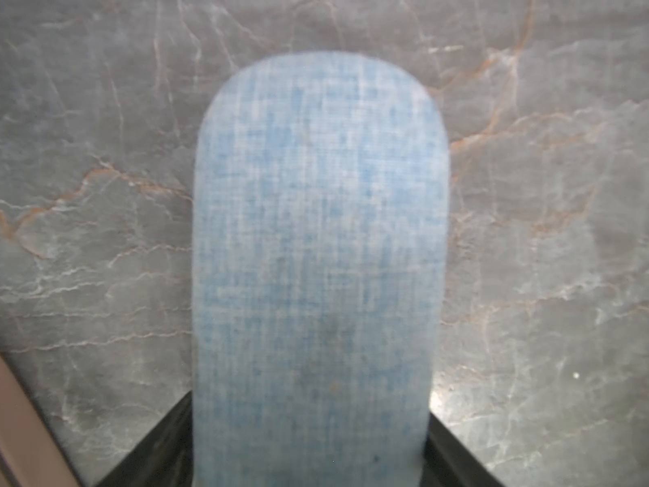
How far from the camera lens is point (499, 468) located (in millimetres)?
119

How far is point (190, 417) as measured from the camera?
7.6 centimetres

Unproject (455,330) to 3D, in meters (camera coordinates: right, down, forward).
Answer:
(0.048, 0.031, 0.107)

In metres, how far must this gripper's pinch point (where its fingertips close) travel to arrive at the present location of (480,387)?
0.071

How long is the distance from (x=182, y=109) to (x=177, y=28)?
0.022m

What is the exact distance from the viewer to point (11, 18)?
7.1 centimetres

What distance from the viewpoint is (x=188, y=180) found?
0.279 ft

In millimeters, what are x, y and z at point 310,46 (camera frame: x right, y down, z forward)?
(-5, -58, 86)

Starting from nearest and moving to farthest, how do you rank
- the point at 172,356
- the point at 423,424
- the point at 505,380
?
the point at 423,424
the point at 172,356
the point at 505,380

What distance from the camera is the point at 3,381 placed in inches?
3.10

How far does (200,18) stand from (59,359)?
115 millimetres

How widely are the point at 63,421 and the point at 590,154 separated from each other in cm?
20.8

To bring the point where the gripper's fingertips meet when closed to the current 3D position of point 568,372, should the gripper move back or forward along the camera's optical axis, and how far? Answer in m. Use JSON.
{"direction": "forward", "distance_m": 0.023}

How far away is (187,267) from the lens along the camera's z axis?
88mm

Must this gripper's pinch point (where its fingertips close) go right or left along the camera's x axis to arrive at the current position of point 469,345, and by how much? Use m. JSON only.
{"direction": "right", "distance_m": 0.063}

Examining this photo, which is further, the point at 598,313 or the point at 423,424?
the point at 598,313

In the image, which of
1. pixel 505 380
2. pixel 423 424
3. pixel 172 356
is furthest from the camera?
pixel 505 380

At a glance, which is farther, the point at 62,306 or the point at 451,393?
the point at 451,393

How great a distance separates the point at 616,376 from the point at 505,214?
0.082m

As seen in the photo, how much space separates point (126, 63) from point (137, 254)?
55 millimetres

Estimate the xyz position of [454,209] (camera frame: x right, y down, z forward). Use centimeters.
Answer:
(4.5, -1.1, 10.1)

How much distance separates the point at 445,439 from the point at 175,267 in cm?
9.2

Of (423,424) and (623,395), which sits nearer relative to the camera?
(423,424)

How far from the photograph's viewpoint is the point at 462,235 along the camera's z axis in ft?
0.336

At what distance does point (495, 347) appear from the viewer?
111 mm

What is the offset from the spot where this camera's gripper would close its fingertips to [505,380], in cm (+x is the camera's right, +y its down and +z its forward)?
(7.9, -0.1, 1.9)

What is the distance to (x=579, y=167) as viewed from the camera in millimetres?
106
